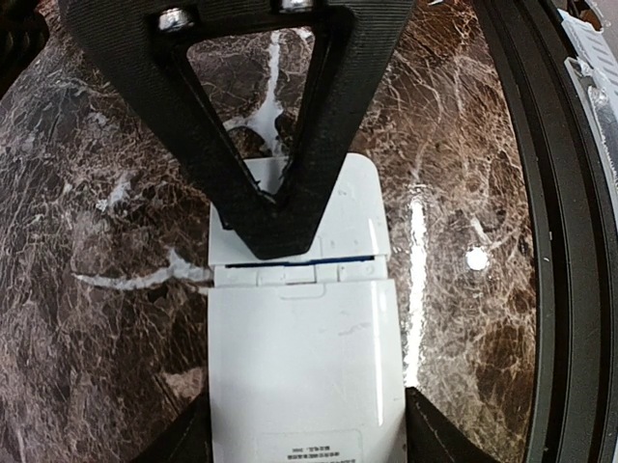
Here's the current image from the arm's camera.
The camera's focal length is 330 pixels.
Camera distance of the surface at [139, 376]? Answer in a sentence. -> Its depth is about 9.9 centimetres.
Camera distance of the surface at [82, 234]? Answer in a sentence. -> Its depth is about 11.6 centimetres.
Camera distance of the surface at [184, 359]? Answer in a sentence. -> Its depth is about 10.1 centimetres.
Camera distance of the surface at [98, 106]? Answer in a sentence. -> Its depth is about 13.6 centimetres.
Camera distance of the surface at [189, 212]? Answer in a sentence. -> Its depth is about 11.7 centimetres.
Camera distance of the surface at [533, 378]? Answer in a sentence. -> Its depth is about 9.4 centimetres.
